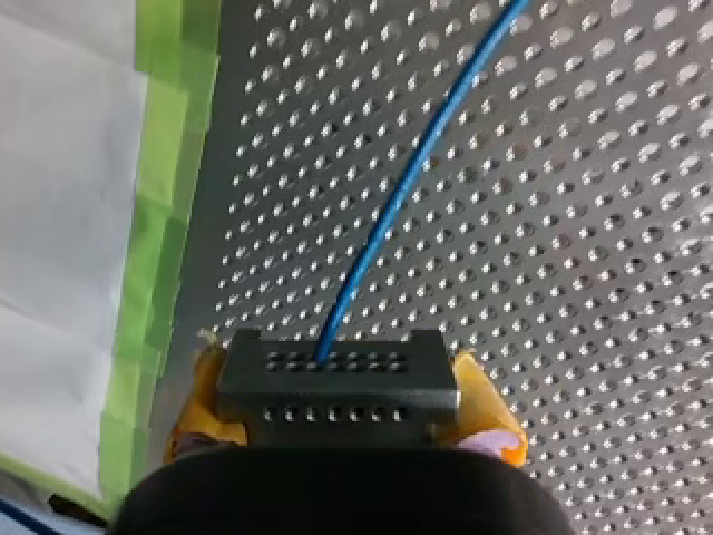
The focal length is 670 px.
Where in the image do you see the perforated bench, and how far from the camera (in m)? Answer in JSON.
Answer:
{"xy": [631, 224], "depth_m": 0.360}

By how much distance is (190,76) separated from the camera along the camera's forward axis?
1.268 ft

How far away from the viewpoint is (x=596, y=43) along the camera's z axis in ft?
1.06

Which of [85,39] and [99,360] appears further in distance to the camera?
[99,360]

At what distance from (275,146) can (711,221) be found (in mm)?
236

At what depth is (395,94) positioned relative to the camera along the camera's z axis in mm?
363

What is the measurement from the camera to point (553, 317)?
1.306 ft

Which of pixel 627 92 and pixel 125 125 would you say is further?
pixel 125 125

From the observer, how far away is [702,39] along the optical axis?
1.025 feet

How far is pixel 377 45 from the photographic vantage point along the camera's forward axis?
350 millimetres

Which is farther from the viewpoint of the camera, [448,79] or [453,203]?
[453,203]

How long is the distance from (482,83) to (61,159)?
0.28 metres

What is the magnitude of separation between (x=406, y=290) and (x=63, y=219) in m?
0.25

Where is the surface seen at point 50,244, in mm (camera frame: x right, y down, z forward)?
(-227, -17, 489)

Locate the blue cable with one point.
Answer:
[399, 197]

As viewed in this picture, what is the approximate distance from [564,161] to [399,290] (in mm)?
123

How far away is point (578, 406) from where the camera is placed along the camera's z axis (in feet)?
1.39

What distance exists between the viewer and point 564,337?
1.322 feet

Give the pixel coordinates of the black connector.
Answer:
(337,377)

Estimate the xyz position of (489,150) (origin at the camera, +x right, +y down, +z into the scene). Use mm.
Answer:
(70, -62, 361)
